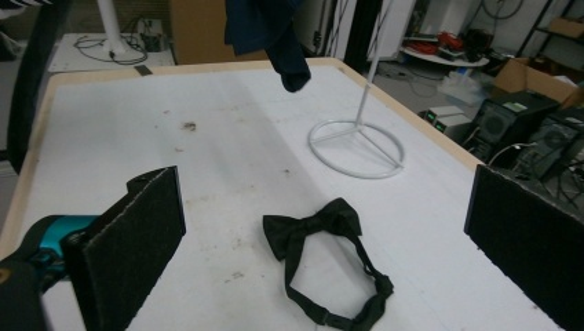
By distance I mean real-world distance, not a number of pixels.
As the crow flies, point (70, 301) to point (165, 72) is 0.424 metres.
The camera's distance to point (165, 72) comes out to 0.540 metres.
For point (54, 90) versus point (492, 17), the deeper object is point (492, 17).
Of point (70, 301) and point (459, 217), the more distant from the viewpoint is point (459, 217).
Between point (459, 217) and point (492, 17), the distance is 3.278 metres.
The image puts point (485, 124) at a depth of 1.423 metres.
